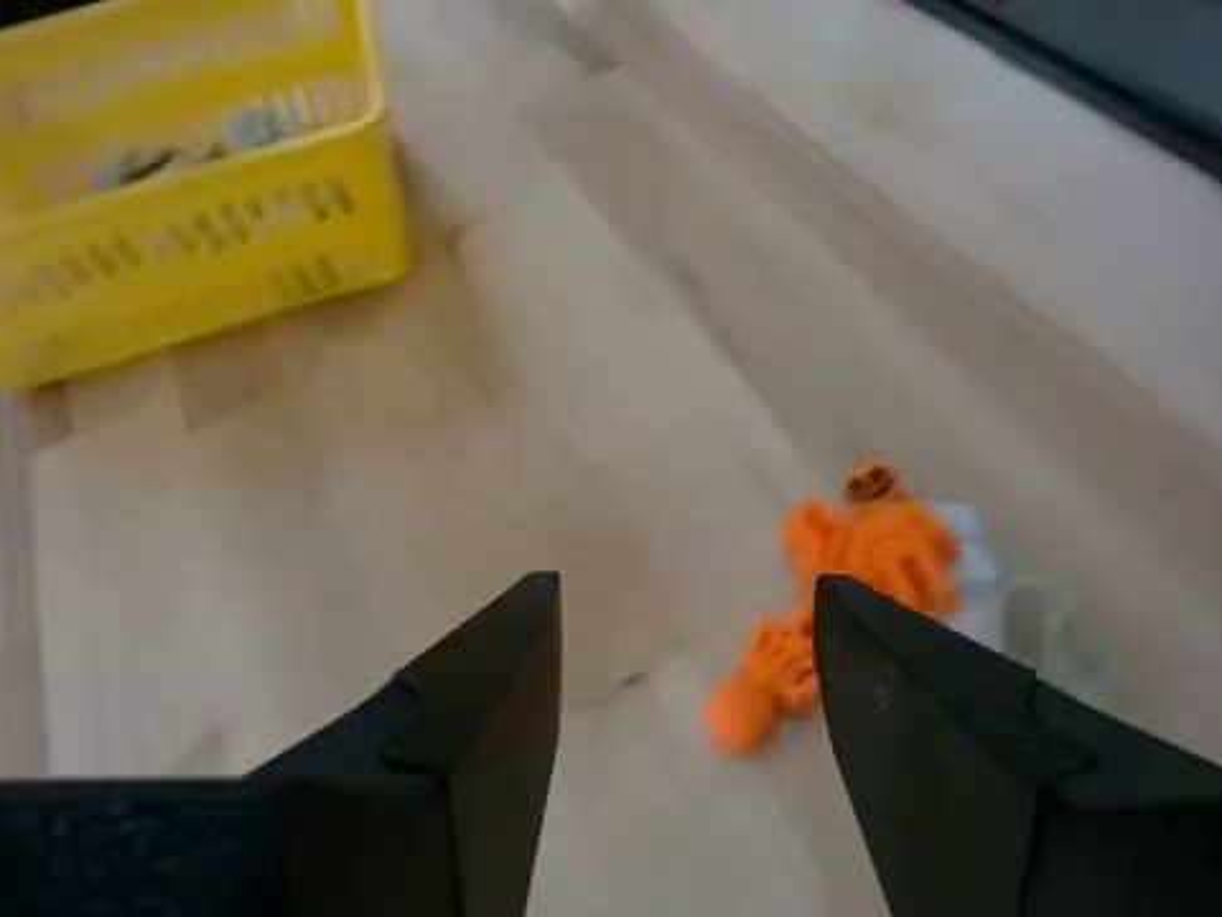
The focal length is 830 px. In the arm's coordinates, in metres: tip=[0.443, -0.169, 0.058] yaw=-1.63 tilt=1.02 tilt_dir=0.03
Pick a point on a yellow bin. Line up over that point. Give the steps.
Yellow bin: at (39, 276)
Going straight down, the gripper lands at: (717, 757)
Gap right in the image ≈ -0.161 m
Gap up in the image ≈ 0.114 m
Image right, in the arm's axes = (cos(yaw), sin(yaw)) = (cos(-1.63), sin(-1.63)) = (-0.059, -0.998)
Image up, in the arm's axes = (-sin(yaw), cos(yaw)) = (0.998, -0.059)
Move = gap right · image right + gap up · image up = -0.161 · (-0.059, -0.998) + 0.114 · (0.998, -0.059) = (0.123, 0.154) m
New position = tip + move = (0.443, -0.169) + (0.123, 0.154) = (0.566, -0.015) m
Length of the move = √(0.123² + 0.154²) = 0.197 m
Already lined up (within 0.02 m)? 0.197 ≥ 0.02, so no
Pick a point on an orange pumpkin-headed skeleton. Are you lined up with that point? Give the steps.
Orange pumpkin-headed skeleton: at (882, 543)
Going straight down, the gripper lands at: (717, 757)
Gap right in the image ≈ 0.033 m
Gap up in the image ≈ 0.030 m
Image right, in the arm's axes = (cos(yaw), sin(yaw)) = (cos(-1.63), sin(-1.63)) = (-0.059, -0.998)
Image up, in the arm's axes = (-sin(yaw), cos(yaw)) = (0.998, -0.059)
Move = gap right · image right + gap up · image up = 0.033 · (-0.059, -0.998) + 0.030 · (0.998, -0.059) = (0.028, -0.035) m
New position = tip + move = (0.443, -0.169) + (0.028, -0.035) = (0.471, -0.204) m
Length of the move = √(0.028² + (-0.035)²) = 0.045 m
Lined up (within 0.02 m)? 0.045 ≥ 0.02, so no
